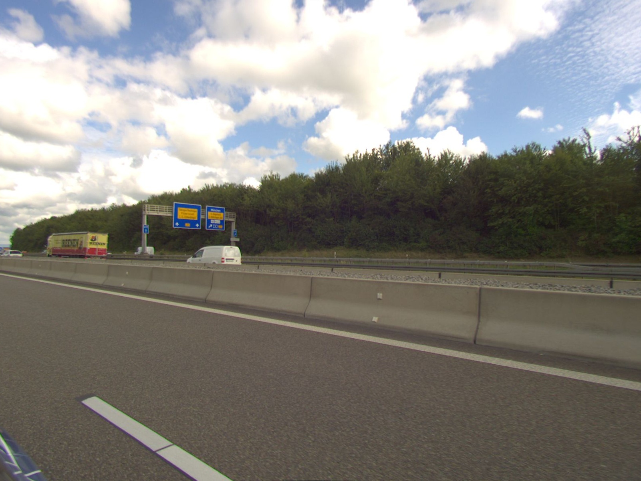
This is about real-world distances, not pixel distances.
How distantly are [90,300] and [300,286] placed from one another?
711 centimetres

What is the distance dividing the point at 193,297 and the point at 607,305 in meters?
9.11

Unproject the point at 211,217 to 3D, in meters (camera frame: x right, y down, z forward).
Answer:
(-19.12, -3.89, 69.97)

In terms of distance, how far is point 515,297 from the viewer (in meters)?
5.76

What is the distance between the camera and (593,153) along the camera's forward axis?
40.3 meters

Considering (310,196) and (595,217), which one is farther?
(310,196)

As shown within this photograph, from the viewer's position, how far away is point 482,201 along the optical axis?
46.9 meters

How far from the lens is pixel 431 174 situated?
56211mm

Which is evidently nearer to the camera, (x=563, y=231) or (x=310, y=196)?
(x=563, y=231)

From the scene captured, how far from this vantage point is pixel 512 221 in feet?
145

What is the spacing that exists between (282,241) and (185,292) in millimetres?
59437

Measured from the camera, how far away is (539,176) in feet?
144

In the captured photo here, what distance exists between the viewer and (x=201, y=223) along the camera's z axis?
224ft

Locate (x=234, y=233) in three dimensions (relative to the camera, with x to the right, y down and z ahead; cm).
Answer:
(-1590, -118, 7406)

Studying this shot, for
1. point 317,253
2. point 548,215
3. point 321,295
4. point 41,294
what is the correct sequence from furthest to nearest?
point 317,253 → point 548,215 → point 41,294 → point 321,295

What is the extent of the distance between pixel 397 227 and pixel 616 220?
78.8ft

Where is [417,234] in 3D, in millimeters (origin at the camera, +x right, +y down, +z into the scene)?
(13070, -788, 53941)

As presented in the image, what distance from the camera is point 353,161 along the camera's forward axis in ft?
221

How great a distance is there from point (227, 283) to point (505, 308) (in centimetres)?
666

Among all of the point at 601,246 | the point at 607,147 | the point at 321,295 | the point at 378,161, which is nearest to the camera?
the point at 321,295

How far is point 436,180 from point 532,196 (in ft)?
40.4

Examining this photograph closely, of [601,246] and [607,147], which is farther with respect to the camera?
[607,147]

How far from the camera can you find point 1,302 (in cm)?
1142
